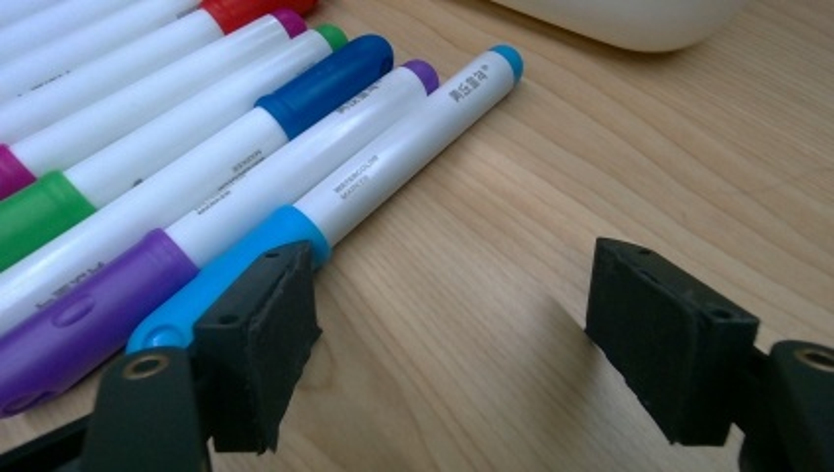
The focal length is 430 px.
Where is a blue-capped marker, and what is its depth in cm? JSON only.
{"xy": [329, 211], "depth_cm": 10.7}
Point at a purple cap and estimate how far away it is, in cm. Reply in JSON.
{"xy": [67, 339], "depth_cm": 8.9}
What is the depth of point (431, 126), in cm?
12.1
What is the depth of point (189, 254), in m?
0.092
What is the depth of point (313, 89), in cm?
12.5
